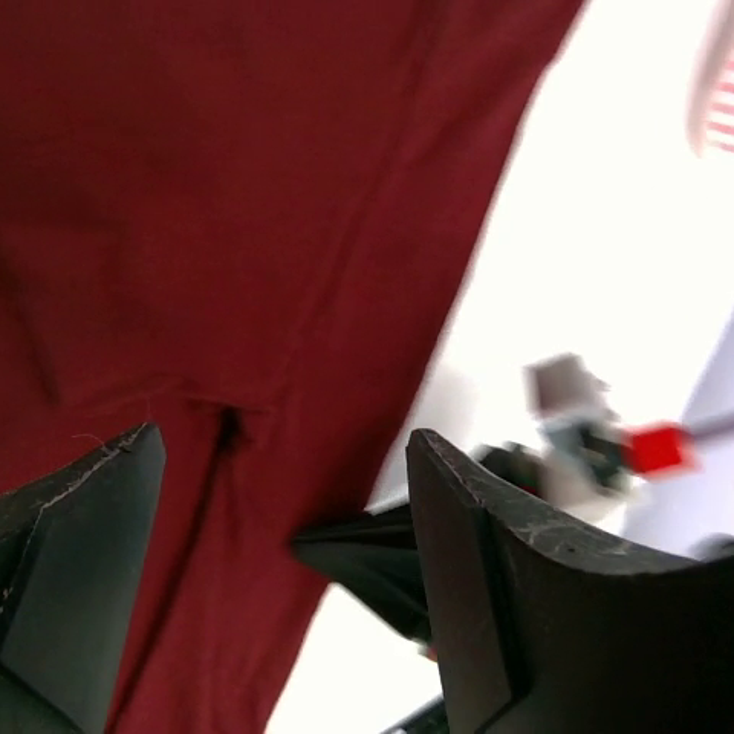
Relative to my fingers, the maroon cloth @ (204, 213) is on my left.
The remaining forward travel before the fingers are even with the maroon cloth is 8.8 cm.
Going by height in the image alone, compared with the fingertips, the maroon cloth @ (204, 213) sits higher.
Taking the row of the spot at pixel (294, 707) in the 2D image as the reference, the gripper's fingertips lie above it.
